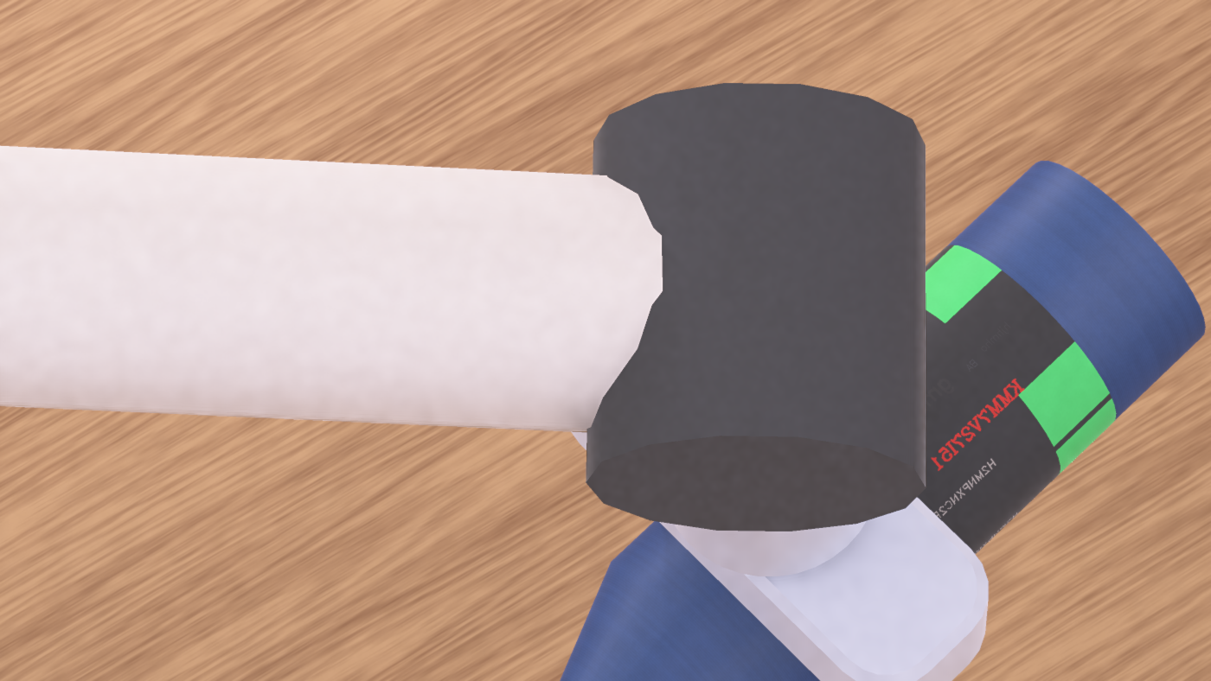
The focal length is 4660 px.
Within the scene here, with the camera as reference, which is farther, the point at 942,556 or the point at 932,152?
the point at 932,152

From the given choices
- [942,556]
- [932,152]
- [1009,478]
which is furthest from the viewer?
[932,152]

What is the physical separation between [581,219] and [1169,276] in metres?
0.317

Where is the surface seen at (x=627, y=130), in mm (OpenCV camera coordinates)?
(6, -54, 1192)

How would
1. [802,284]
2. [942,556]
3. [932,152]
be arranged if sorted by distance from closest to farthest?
1. [802,284]
2. [942,556]
3. [932,152]

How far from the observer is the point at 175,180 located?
1.172m

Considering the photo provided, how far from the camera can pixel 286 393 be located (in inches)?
46.25

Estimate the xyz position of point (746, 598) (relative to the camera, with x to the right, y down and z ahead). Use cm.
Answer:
(4.1, 7.5, 136.0)

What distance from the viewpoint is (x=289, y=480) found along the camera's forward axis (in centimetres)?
180.1

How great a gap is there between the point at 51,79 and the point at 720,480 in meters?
0.728

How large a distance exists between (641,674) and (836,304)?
27.1 cm

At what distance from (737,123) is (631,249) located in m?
0.042

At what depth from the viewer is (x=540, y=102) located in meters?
1.850

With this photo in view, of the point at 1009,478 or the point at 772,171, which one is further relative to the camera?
the point at 1009,478

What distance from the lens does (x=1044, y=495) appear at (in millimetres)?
1798

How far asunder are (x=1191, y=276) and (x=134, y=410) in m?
0.727

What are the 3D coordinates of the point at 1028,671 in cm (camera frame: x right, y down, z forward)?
(16.1, 12.6, 177.6)

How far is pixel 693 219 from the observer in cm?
117.0

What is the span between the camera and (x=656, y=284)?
1168 millimetres

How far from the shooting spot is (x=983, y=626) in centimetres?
134.4

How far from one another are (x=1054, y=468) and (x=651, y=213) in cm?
30.4

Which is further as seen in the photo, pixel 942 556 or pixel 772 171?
pixel 942 556

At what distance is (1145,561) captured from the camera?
5.873ft
